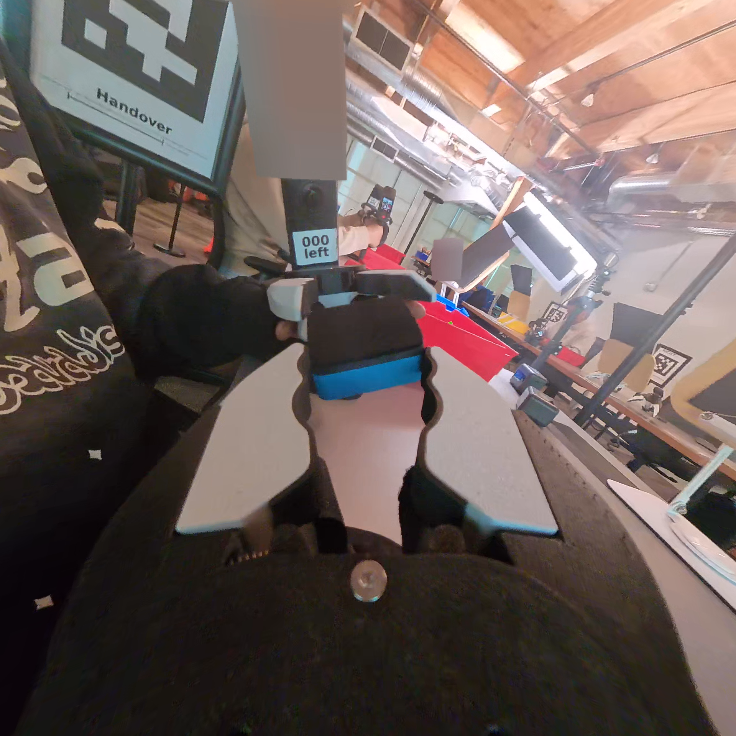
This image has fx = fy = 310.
Q: depth check: the point at (716, 324) vs the point at (121, 158), which is farther
A: The point at (716, 324).
Q: From where this photo was taken, how far away is the point at (714, 43)?
A: 2.58 m.
Q: What depth does the camera see the point at (685, 63) at?
A: 2.84 m.
Q: What depth would a depth sensor at the camera report for the point at (113, 340)?
A: 0.25 m.
Q: How far from the camera would you say the point at (611, 30) is?
A: 2.56 m.
Q: Would you say the point at (626, 184) sits under 6 m away from the camera? Reply YES or NO.
A: YES.
Q: How much distance lies between the point at (113, 340) and the point at (714, 43), point to point?
A: 4.72 m.
